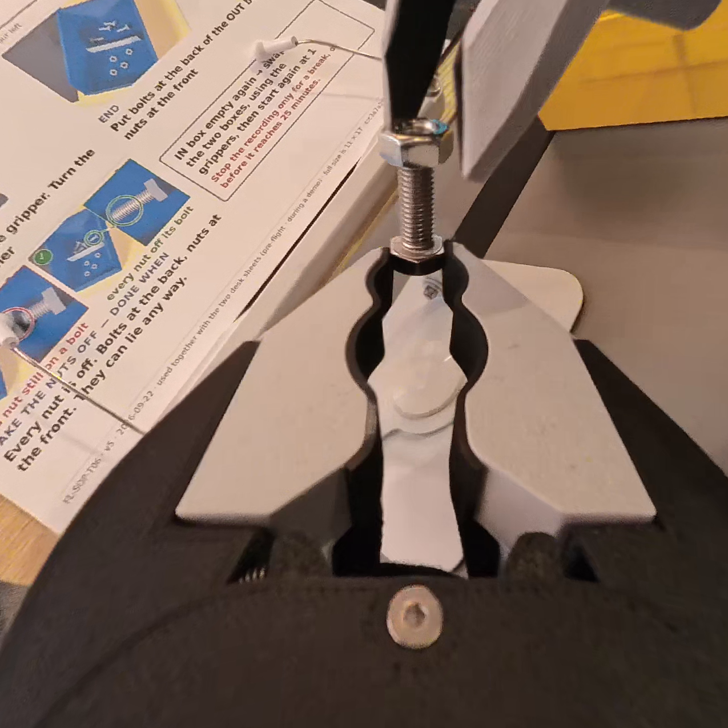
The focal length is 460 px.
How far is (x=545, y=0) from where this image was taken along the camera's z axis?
67 millimetres

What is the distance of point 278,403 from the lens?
0.084 metres

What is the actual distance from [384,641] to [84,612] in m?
0.035

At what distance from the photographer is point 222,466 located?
75 millimetres

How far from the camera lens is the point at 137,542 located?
0.068 m

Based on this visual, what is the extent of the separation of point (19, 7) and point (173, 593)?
301 millimetres

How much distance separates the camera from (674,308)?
0.847 feet

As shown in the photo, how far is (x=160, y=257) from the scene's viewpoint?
21.2cm

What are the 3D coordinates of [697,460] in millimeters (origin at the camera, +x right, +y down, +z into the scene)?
(51, 14, 67)

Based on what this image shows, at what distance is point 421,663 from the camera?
50mm

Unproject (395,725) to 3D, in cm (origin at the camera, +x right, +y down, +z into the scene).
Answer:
(0.4, 3.2, 4.7)

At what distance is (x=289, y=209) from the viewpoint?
21.1cm

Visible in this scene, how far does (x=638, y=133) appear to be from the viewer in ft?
1.090

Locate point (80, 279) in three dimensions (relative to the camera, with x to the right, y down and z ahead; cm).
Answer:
(-12.0, -4.0, 21.2)

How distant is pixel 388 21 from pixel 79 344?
177mm

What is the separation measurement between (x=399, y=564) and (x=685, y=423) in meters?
0.181
